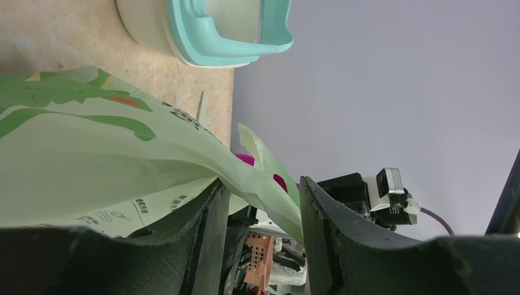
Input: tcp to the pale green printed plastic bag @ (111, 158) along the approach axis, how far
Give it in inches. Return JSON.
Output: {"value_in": 0.7}
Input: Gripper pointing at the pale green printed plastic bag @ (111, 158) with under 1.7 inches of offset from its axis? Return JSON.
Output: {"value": false}
